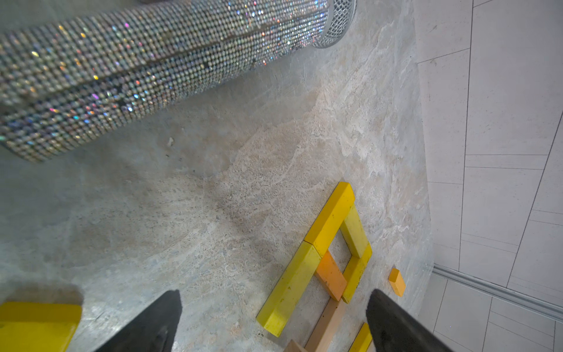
fingertips → the deeper yellow block @ (276, 311) (centimetres): 11.0
fingertips → the orange block @ (329, 275) (centimetres): 17.1
fingertips → the straddled yellow block @ (321, 233) (centimetres): 13.4
